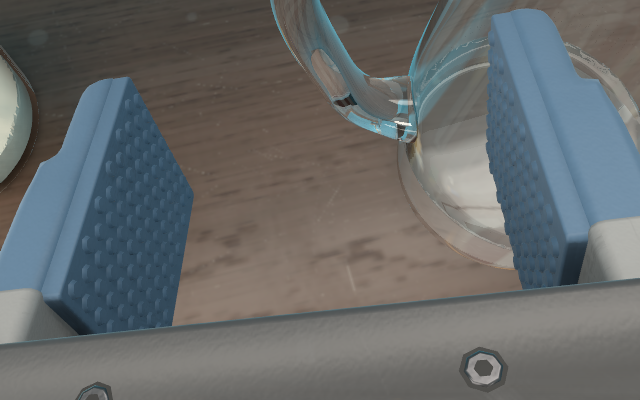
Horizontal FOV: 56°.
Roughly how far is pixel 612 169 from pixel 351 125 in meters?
0.231

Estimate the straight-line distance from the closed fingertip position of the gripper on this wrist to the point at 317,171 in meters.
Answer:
0.169

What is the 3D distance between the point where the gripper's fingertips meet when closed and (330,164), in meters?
0.171

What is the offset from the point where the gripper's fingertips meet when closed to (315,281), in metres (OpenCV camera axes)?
(-0.002, 0.056, 0.149)

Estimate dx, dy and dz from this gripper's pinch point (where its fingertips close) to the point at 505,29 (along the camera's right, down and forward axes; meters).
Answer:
(0.033, -0.012, -0.023)

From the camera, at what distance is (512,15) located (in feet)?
0.355

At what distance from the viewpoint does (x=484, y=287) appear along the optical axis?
11.01 inches

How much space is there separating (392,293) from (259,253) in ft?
0.214

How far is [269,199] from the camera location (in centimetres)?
29.3

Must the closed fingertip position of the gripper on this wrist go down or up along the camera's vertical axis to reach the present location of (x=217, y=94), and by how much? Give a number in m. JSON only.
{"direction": "up", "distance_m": 0.037}

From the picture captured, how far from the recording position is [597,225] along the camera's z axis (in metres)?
0.076

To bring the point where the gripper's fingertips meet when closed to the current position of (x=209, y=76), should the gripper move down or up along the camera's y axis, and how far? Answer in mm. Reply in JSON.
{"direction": "up", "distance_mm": 47}

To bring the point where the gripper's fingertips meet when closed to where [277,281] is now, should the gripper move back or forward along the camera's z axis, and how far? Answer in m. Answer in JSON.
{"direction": "forward", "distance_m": 0.149}

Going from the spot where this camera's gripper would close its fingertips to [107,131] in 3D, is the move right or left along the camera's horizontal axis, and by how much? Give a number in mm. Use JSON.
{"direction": "left", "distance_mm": 39}

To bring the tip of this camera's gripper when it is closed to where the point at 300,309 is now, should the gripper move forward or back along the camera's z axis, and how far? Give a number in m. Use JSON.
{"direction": "forward", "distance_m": 0.144}

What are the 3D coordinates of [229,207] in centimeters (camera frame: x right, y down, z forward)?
(-4.4, 0.4, 29.1)

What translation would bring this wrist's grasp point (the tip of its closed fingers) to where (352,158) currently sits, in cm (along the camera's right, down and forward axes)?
(1.6, -0.3, 17.2)

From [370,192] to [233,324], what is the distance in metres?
0.228

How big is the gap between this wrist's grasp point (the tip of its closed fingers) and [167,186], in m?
0.037

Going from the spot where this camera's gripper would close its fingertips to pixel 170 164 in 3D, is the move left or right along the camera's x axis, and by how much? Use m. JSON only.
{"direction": "left", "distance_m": 0.034}
